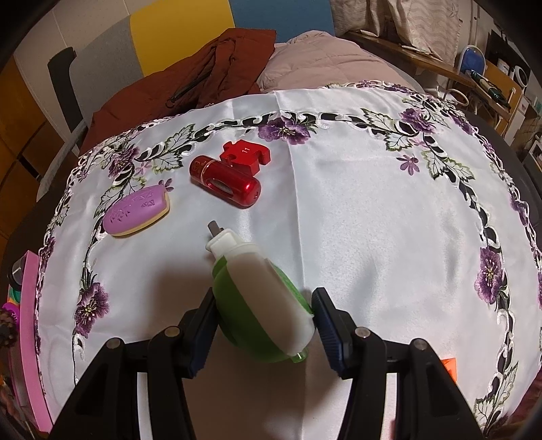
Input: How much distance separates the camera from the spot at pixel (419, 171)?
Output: Roughly 17.2 cm.
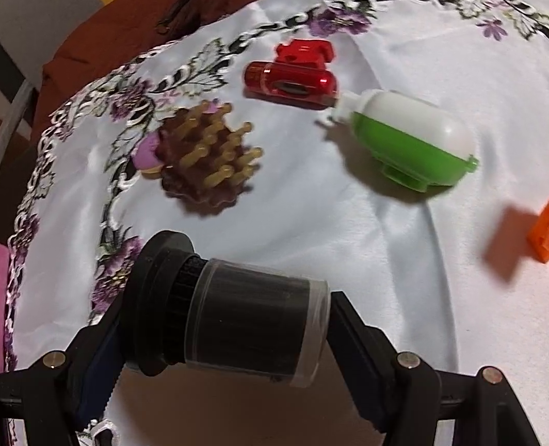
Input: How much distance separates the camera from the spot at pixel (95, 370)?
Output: Roughly 6.6 cm.
